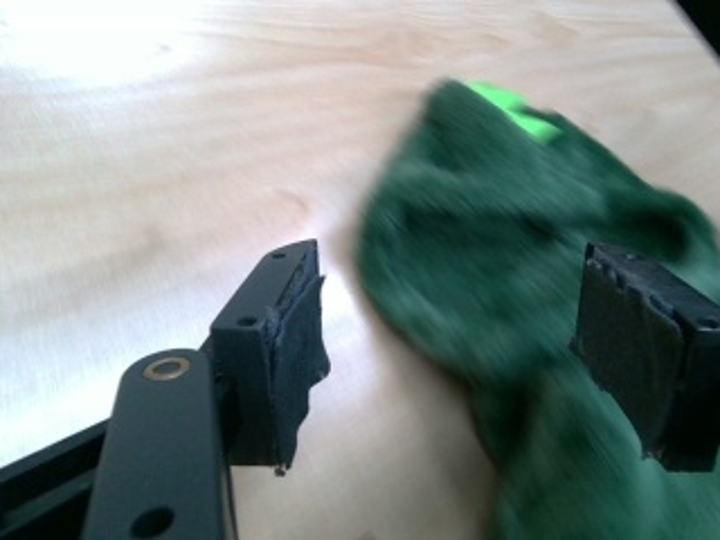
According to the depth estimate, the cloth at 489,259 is sixteen centimetres from the camera.
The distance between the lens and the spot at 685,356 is seven centimetres.
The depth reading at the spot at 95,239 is twelve centimetres.
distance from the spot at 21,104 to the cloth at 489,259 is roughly fourteen centimetres
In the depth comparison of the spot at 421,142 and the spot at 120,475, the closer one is the spot at 120,475.
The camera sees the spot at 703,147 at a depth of twenty-eight centimetres.
